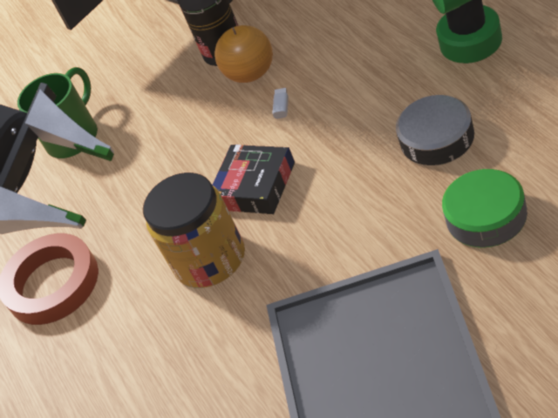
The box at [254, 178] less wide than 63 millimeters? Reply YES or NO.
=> NO
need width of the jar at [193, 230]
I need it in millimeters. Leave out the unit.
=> 84
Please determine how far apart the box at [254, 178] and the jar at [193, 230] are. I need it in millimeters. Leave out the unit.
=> 143
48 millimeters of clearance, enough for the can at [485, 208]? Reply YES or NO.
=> NO
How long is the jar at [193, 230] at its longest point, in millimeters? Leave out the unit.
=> 127
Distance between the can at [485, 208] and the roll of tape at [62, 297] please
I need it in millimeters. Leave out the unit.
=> 476
